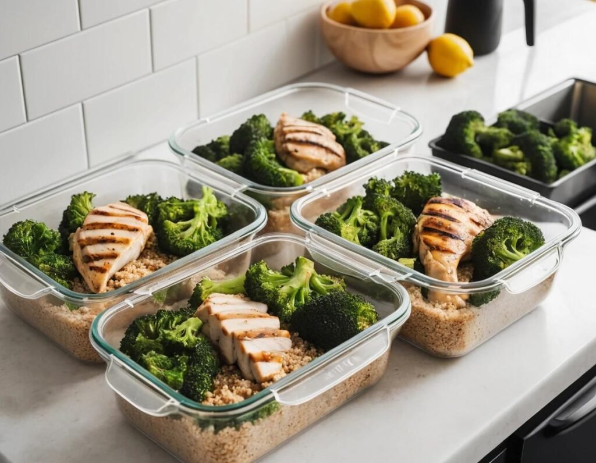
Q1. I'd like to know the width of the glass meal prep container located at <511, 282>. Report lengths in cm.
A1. about 13.7 centimetres

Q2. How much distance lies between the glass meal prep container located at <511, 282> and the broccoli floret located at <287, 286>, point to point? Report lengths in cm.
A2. about 16.0 centimetres

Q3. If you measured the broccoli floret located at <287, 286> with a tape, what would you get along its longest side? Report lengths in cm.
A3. about 6.9 centimetres

